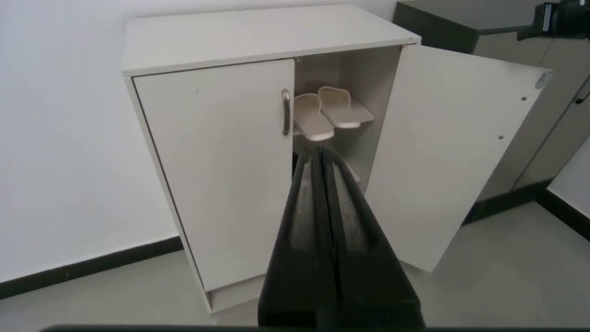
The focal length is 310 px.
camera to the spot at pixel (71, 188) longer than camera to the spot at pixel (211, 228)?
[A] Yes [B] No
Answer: [A] Yes
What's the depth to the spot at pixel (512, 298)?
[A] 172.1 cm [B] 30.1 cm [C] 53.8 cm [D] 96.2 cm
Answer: [D] 96.2 cm
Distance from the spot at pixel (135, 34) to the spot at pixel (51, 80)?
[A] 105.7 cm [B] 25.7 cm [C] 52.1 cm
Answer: [B] 25.7 cm
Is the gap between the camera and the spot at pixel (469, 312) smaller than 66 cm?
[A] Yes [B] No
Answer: [B] No
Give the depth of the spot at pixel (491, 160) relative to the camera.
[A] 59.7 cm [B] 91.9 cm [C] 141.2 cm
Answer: [A] 59.7 cm
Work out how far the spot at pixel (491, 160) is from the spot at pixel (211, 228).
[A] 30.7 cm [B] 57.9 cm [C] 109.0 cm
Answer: [B] 57.9 cm
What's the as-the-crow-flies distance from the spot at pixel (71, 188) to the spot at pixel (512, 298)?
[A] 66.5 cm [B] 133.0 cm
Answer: [B] 133.0 cm
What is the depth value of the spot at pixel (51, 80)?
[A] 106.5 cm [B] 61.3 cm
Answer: [B] 61.3 cm
